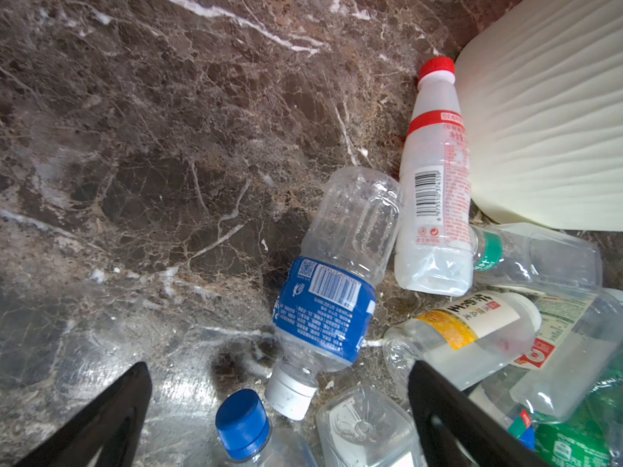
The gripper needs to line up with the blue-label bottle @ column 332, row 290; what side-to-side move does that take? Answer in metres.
right: 0.03 m

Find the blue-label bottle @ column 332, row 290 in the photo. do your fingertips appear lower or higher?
lower

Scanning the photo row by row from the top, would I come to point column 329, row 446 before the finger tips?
no

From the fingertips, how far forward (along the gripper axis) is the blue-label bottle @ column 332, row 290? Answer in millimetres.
approx. 66 mm

